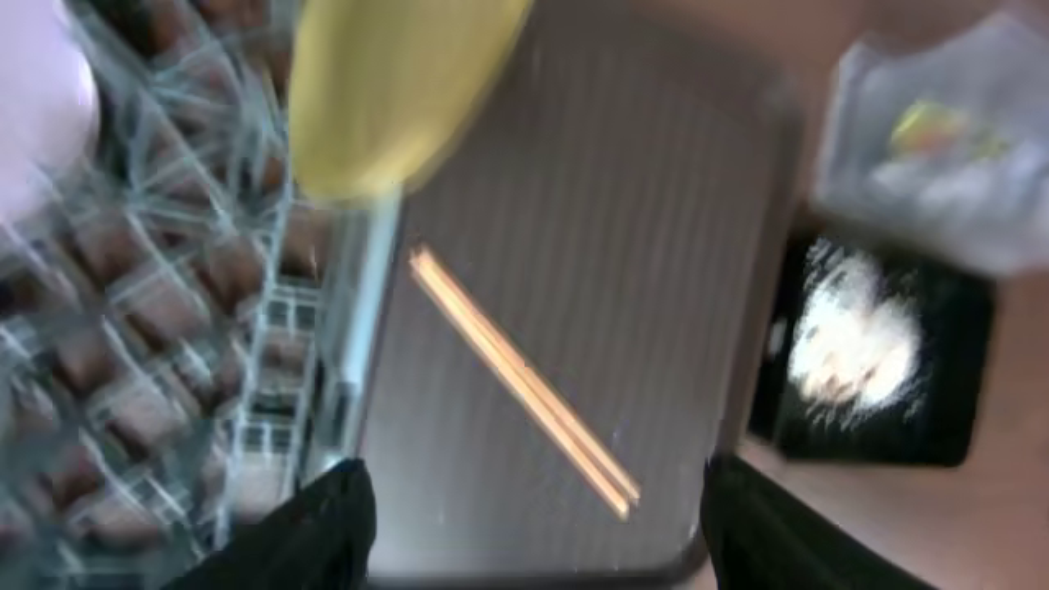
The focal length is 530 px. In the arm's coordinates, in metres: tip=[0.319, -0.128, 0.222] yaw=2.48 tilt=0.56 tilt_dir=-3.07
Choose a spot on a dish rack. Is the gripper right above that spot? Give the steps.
Dish rack: at (190, 285)
Going straight down, the gripper lands at: (356, 320)
Gap right in the picture ≈ -0.079 m
Gap up in the picture ≈ 0.022 m
Picture right, in the arm's axes = (cos(yaw), sin(yaw)) = (cos(2.48), sin(2.48)) = (-0.789, 0.614)
Picture up, in the arm's axes = (-sin(yaw), cos(yaw)) = (-0.614, -0.789)
Move = gap right × picture right + gap up × picture up = -0.079 × (-0.789, 0.614) + 0.022 × (-0.614, -0.789) = (0.049, -0.066) m
Goal = tip + move = (0.319, -0.128) + (0.049, -0.066) = (0.368, -0.194) m
Length of the move = √(0.049² + (-0.066)²) = 0.082 m
Lined up (within 0.02 m)? 0.082 ≥ 0.02, so no
